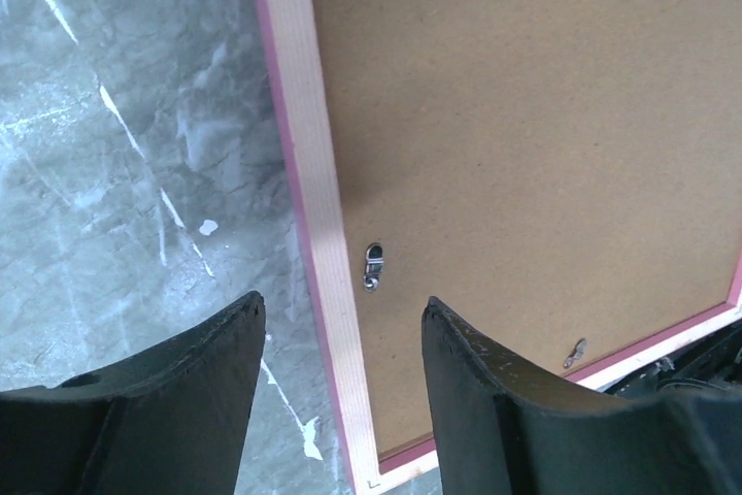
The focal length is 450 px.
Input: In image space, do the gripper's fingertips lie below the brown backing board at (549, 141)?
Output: yes
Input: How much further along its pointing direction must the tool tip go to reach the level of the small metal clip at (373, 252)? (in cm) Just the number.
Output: 4.8
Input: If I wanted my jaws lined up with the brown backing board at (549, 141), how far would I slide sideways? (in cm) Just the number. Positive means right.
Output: 9.9
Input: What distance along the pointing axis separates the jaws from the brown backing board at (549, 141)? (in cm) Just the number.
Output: 10.2
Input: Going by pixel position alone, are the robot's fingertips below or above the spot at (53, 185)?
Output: below
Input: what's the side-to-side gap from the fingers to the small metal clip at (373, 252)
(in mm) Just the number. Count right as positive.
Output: 11
